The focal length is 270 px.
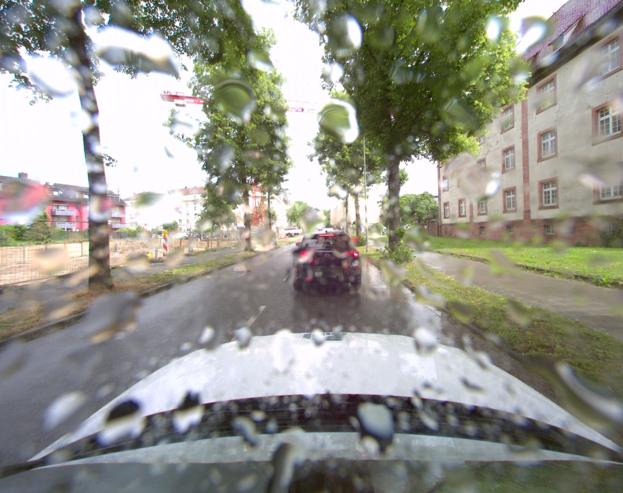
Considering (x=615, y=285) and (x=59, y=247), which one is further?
(x=59, y=247)

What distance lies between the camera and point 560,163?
16.3m

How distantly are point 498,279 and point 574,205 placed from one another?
47.5 ft

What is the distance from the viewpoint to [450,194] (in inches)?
1224

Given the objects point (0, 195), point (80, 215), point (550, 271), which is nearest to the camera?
point (550, 271)

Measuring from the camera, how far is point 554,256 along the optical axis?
9.44m

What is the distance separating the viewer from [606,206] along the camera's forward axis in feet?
45.2

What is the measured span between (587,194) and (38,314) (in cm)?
2345

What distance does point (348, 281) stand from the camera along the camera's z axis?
6.42 meters

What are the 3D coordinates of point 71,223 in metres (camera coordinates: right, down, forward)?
(-52.43, -5.10, 60.82)

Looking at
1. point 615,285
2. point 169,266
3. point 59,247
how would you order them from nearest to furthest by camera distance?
1. point 615,285
2. point 169,266
3. point 59,247

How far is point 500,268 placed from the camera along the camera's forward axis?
8.76m

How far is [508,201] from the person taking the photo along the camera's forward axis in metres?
21.6

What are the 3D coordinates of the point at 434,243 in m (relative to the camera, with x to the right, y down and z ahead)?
(9.35, -0.28, 20.04)

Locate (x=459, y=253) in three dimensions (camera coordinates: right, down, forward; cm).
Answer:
(701, 32, 1243)

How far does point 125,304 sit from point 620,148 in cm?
2210

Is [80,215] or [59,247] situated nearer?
[59,247]

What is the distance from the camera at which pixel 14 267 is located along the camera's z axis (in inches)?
1322

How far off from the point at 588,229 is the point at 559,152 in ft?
16.9

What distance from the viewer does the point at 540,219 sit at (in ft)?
59.7

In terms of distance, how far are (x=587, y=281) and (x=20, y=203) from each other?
78.8 metres

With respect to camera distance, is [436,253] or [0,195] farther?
[0,195]

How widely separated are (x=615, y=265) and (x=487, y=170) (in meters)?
19.8
